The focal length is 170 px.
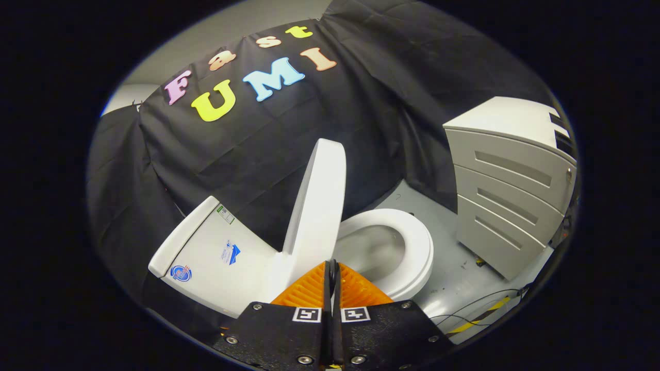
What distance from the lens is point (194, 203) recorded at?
0.877 m

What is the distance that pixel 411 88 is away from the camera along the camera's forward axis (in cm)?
69.8

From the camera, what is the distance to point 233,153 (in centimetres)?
90.2

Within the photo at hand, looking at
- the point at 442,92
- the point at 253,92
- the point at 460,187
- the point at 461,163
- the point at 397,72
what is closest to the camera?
the point at 461,163

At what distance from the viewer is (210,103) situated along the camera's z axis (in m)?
0.776

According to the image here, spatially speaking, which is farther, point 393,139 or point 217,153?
point 393,139

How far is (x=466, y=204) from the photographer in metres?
0.367

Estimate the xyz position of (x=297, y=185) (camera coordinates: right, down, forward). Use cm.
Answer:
(-23.4, -4.7, 103.5)

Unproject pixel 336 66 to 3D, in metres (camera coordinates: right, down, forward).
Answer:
(0.007, -1.004, 0.857)

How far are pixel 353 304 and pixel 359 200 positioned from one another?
3.657 ft

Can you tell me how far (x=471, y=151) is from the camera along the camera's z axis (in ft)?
0.867

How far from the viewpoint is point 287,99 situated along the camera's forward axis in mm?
882

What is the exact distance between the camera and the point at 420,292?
0.415m

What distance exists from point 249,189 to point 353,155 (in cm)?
71.7

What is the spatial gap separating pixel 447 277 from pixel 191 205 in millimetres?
1497

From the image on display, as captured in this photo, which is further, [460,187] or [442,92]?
[442,92]

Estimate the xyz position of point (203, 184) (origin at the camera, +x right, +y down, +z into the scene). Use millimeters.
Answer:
(-885, -59, 886)

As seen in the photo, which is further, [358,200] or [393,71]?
[358,200]

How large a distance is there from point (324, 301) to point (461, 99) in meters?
0.970

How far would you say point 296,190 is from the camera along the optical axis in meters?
1.041

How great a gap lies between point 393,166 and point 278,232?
3.204ft

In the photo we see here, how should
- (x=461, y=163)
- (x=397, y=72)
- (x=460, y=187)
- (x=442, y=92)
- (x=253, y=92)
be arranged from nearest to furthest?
(x=461, y=163), (x=460, y=187), (x=442, y=92), (x=397, y=72), (x=253, y=92)

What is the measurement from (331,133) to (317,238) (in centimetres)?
97.3
